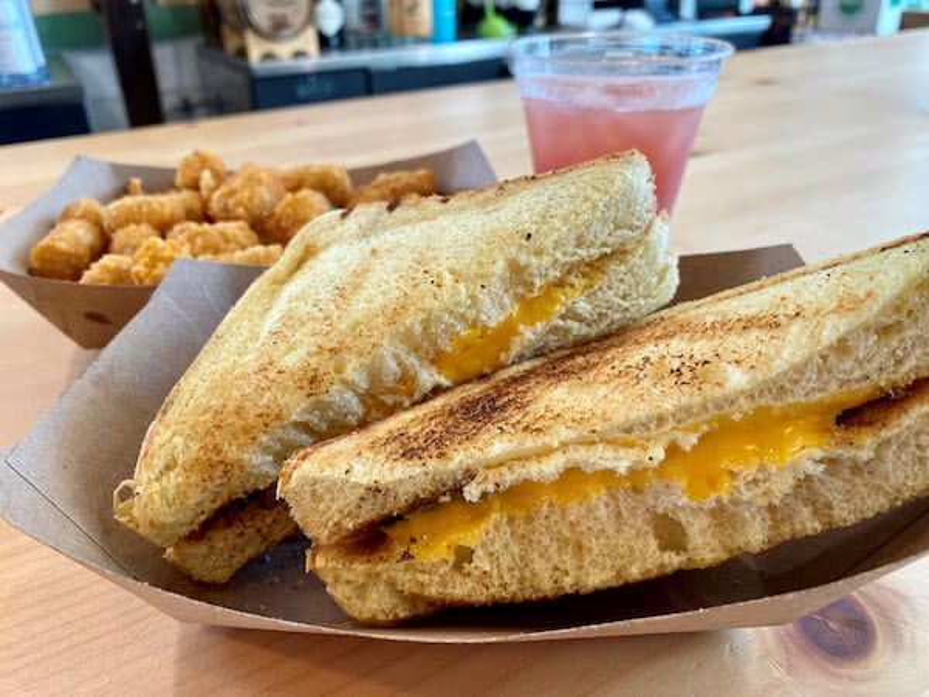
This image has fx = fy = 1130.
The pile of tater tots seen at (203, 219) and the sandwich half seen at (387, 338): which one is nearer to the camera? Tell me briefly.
The sandwich half.
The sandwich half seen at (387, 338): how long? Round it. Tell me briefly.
Roughly 6 in at its longest.
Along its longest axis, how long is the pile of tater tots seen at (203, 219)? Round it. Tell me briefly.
6 in end to end.
